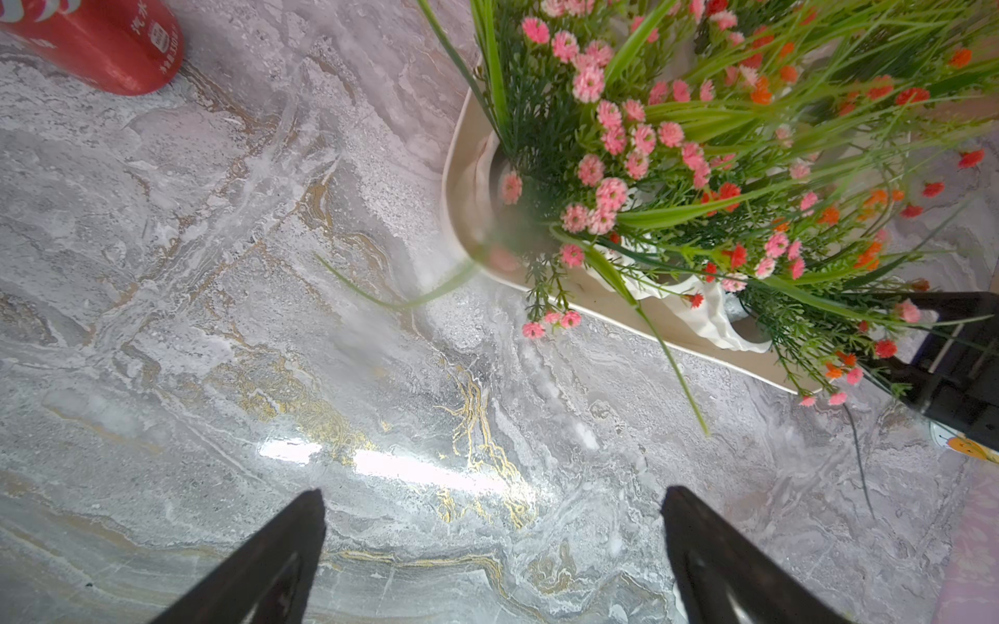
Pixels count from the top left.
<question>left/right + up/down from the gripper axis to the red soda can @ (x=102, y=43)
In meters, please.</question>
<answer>Left: 0.189 meters and up: 0.118 meters</answer>
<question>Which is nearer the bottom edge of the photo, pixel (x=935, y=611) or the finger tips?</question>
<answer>Pixel (x=935, y=611)</answer>
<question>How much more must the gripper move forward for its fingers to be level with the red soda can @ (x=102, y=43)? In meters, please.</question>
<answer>About 0.142 meters</answer>
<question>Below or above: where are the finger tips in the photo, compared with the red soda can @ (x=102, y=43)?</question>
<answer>Below</answer>
